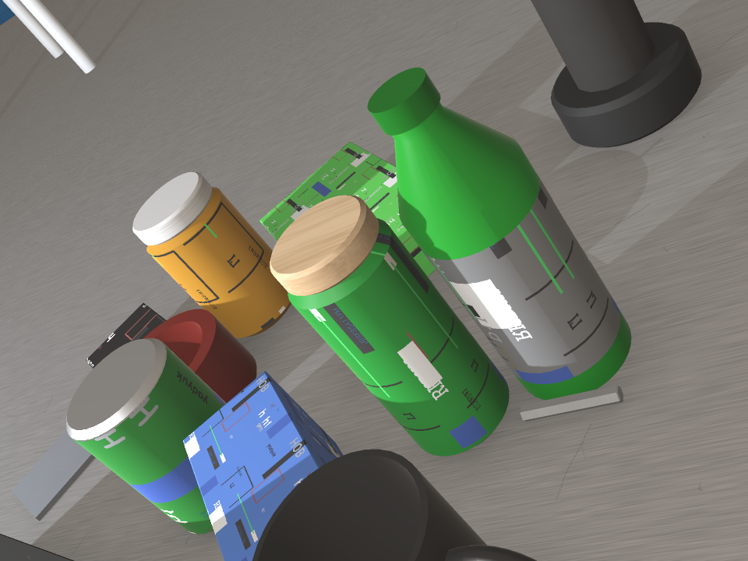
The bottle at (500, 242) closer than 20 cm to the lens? nope
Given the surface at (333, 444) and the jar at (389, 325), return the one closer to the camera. the jar at (389, 325)
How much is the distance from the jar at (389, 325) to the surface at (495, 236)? 6.6 cm
